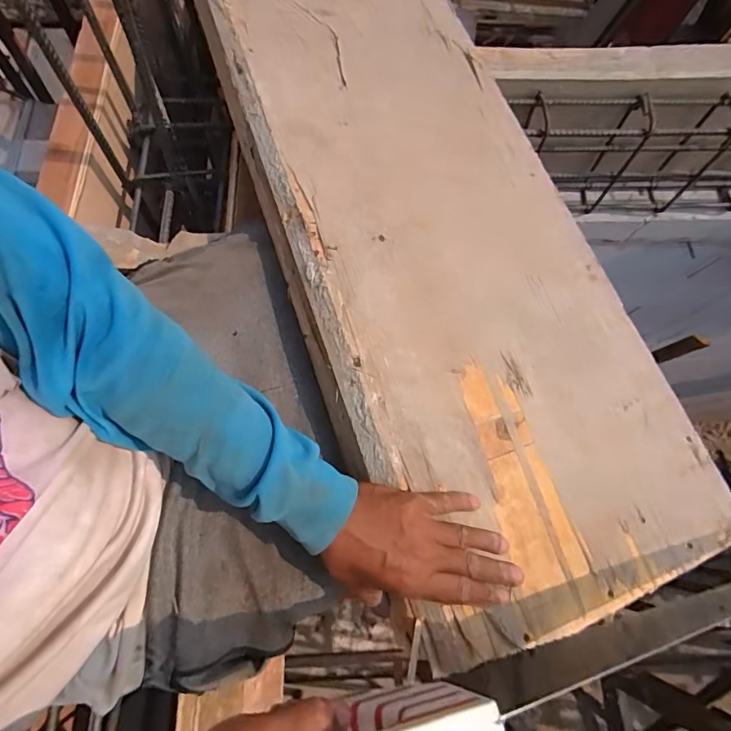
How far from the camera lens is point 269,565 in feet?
1.405

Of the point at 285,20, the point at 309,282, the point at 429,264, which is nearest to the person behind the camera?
the point at 309,282

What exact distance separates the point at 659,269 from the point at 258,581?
1378 millimetres

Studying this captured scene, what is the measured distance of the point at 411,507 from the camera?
15.30 inches

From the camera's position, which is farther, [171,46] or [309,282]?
[171,46]

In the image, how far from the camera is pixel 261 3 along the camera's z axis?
593 millimetres

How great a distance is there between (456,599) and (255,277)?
367mm

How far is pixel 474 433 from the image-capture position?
1.502ft

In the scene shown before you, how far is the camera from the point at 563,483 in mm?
470

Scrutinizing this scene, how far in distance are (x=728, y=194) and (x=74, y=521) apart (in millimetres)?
1317

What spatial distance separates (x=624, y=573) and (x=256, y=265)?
0.474 meters

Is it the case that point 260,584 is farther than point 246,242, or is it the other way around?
point 246,242

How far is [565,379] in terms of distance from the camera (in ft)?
1.688

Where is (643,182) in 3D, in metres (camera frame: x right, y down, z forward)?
(0.599, -0.400, 1.024)

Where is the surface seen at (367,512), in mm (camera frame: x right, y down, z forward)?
(0, 116, 384)

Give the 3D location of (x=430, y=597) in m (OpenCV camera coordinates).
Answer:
(0.048, 0.177, 0.381)

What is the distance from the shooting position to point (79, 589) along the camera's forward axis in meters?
0.317

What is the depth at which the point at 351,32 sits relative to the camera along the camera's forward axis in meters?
0.620

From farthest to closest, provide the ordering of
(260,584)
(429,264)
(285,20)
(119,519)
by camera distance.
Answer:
1. (285,20)
2. (429,264)
3. (260,584)
4. (119,519)

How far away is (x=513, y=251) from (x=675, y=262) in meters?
1.012

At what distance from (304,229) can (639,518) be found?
1.431 feet

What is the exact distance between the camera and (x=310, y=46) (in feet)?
1.877

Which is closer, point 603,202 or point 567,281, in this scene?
point 567,281
